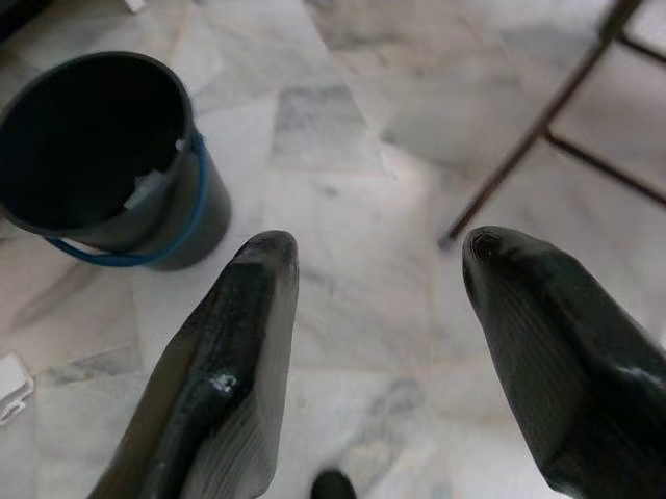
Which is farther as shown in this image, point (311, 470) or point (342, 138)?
point (342, 138)

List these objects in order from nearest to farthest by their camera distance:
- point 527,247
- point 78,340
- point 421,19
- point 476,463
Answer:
point 527,247
point 476,463
point 78,340
point 421,19

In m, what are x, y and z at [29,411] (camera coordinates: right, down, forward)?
(-0.510, 0.285, 0.723)

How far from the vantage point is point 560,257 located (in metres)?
0.07

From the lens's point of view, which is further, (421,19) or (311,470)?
(421,19)

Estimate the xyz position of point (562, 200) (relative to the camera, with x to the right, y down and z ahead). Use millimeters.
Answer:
(443, -84, 795)

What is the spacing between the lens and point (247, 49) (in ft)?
3.01

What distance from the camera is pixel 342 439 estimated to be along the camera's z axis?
0.66 meters

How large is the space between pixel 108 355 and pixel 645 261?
97.7 centimetres

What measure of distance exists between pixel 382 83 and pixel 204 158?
1.508ft

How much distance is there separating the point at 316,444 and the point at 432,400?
19.4 centimetres

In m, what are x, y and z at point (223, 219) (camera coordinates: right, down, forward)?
(-0.190, -0.044, 0.758)

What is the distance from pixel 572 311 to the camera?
0.06 meters

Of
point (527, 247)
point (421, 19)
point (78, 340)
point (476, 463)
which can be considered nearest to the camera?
point (527, 247)

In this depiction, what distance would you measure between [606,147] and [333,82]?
555 mm

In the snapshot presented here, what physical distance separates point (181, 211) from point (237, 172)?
0.27 metres

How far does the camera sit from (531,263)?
0.07 meters

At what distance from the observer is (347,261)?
75.6cm

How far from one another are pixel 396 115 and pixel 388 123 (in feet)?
0.08

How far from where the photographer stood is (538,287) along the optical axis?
66mm

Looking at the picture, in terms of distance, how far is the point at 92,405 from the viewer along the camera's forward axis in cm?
71.7

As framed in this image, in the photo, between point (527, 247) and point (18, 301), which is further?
point (18, 301)

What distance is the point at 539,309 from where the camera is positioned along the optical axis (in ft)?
0.21
